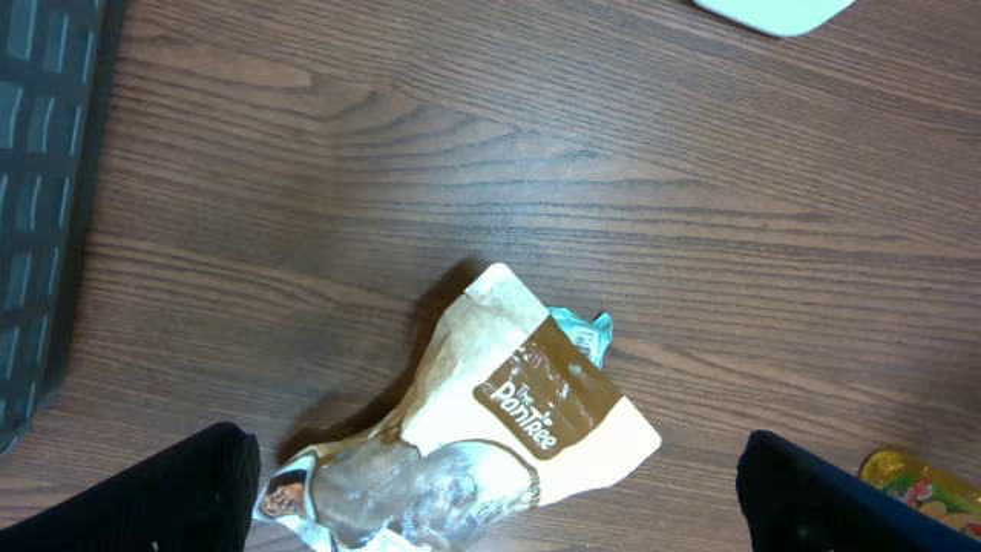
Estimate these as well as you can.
Q1. How far away is the teal packet near (590, 335) from the hand's fingertips, in centimeters? A rough figure will do. Just the number.
A1. 24

